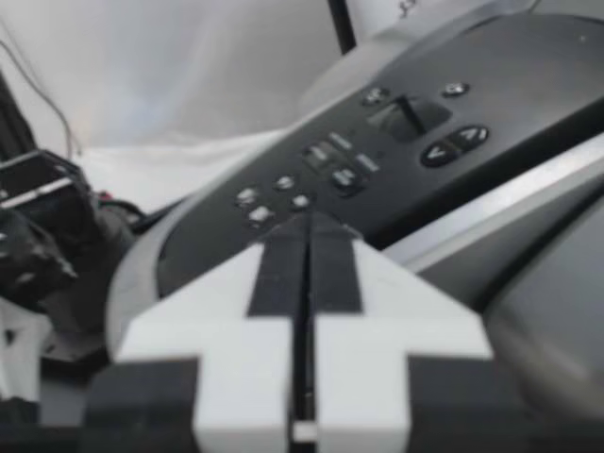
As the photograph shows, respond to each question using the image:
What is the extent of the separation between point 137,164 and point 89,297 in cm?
38.7

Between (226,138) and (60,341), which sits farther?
(226,138)

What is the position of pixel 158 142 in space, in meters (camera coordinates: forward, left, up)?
(0.957, 0.225, 0.147)

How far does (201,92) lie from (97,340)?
1.418 feet

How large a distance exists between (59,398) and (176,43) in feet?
1.681

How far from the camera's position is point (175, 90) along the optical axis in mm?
896

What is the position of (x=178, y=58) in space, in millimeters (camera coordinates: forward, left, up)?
(859, 172, 254)

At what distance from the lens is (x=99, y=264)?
0.614 meters

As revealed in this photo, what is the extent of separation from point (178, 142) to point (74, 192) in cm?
39.3

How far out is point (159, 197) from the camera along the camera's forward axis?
2.800 ft

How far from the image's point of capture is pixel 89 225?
597 millimetres

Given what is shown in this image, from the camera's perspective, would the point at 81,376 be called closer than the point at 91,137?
Yes

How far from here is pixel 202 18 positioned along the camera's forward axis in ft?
2.690

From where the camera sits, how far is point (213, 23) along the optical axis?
0.820 metres

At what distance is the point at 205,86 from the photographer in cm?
87.8

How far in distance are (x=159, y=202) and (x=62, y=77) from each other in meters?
0.273

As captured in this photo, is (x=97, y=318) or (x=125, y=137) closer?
(x=97, y=318)

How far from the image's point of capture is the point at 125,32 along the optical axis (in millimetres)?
855

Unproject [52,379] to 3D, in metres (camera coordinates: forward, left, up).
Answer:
(0.590, 0.243, -0.142)

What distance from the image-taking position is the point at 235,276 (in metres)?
0.086

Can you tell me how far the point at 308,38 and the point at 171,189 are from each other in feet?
0.936
